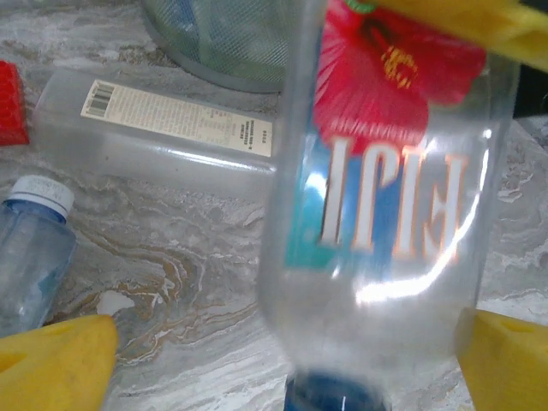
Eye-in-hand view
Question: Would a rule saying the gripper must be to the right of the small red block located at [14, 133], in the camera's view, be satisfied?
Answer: yes

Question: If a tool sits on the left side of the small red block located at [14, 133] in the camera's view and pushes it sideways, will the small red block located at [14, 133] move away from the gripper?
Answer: no

